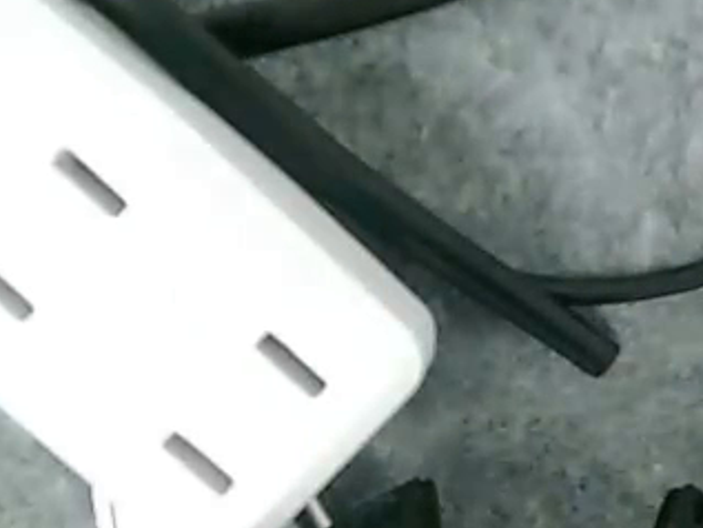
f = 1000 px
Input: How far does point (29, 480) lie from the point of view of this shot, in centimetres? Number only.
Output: 12.9
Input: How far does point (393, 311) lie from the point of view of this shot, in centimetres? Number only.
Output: 9.2
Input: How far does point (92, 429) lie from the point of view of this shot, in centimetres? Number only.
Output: 9.4
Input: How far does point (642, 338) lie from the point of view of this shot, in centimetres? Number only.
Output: 12.6
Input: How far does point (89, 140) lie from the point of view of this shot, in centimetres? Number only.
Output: 9.3
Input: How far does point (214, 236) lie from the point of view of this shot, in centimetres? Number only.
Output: 9.2
